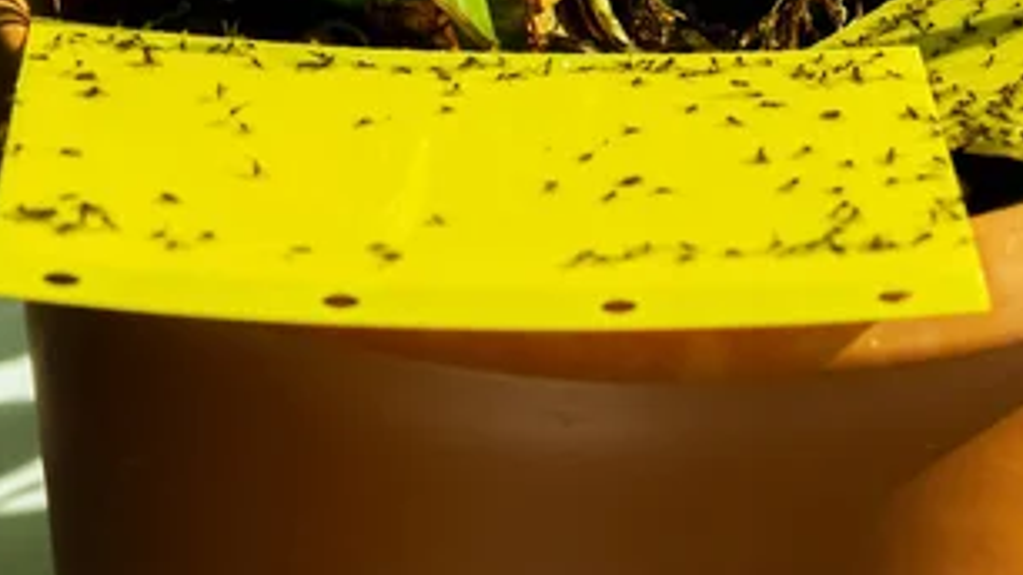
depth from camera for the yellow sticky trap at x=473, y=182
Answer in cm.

50.4 cm or so.

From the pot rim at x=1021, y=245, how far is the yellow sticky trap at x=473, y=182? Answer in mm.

My estimate is 75 mm.

